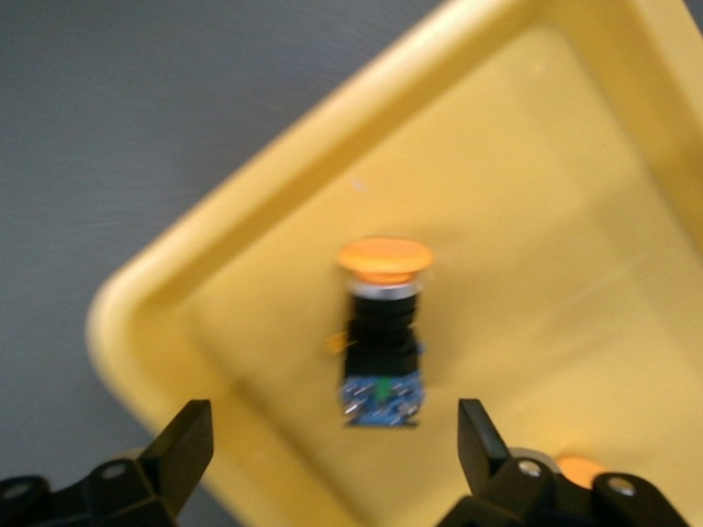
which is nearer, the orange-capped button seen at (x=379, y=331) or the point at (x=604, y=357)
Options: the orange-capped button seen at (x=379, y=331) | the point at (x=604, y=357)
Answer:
the orange-capped button seen at (x=379, y=331)
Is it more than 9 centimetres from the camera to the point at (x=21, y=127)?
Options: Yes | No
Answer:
Yes
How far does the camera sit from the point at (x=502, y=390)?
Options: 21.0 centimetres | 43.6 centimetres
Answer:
21.0 centimetres
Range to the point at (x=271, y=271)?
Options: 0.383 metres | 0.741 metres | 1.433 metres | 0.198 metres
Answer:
0.198 metres
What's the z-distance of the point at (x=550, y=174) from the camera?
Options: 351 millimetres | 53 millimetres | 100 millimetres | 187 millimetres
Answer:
187 millimetres
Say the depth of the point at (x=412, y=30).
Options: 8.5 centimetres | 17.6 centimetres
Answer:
17.6 centimetres
